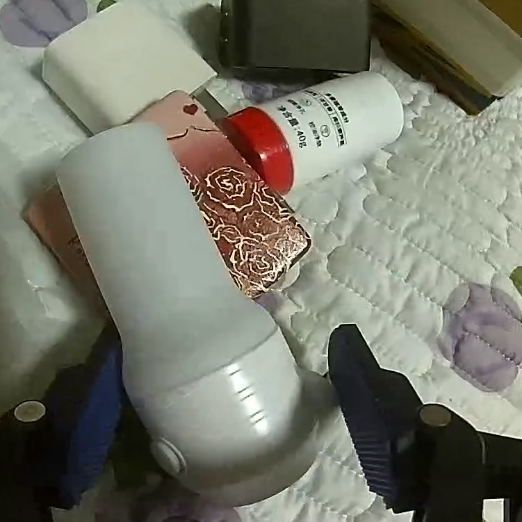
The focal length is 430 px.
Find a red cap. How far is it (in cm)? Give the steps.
Pixel: (265, 149)
Opposite edges: (236, 112), (293, 181)
Span in pixels = sqrt((293 - 236)^2 + (181 - 112)^2) = 89 px
True span ≈ 3.1 cm
Depth = focal length * true span / span in pixels = 430 * 3.1 / 89 = 15.0 cm
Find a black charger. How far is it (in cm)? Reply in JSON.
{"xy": [295, 37], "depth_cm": 17.0}
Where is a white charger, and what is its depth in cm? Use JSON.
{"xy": [126, 60], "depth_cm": 14.6}
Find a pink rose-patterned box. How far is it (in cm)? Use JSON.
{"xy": [253, 225], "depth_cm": 13.4}
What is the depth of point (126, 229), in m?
0.100
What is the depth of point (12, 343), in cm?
10.9
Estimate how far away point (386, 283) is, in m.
0.152
